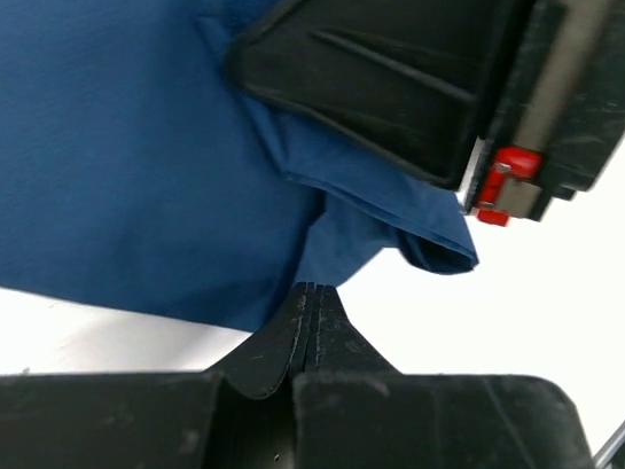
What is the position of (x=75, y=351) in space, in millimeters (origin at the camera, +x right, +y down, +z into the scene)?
(-71, 35, 136)

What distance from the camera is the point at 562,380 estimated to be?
0.29 m

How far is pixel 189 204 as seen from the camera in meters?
0.14

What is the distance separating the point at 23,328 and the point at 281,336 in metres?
0.08

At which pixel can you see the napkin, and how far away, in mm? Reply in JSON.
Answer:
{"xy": [111, 133], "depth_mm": 130}

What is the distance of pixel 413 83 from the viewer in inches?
4.31

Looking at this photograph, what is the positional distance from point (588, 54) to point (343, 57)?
0.06 metres

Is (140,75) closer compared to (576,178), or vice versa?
(576,178)

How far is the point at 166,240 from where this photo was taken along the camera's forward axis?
0.472 ft

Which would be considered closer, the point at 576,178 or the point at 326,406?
the point at 326,406

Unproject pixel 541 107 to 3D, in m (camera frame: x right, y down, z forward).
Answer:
(0.043, -0.024, 0.082)

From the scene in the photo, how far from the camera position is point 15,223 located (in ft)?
0.40

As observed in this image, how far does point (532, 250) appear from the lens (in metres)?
0.24

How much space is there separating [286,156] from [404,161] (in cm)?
4.4

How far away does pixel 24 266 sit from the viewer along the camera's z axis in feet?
0.41

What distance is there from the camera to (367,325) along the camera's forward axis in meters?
0.19

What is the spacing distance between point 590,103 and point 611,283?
0.28m

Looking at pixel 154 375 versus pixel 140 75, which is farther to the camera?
pixel 140 75
